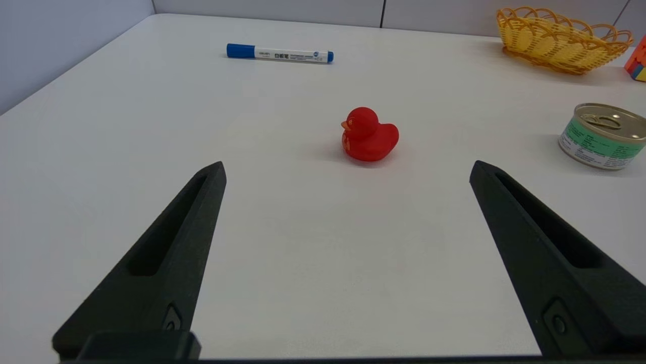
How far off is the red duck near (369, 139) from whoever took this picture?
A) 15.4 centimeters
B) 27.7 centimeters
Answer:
B) 27.7 centimeters
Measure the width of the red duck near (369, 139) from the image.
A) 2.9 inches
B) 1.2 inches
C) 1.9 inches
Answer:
C) 1.9 inches
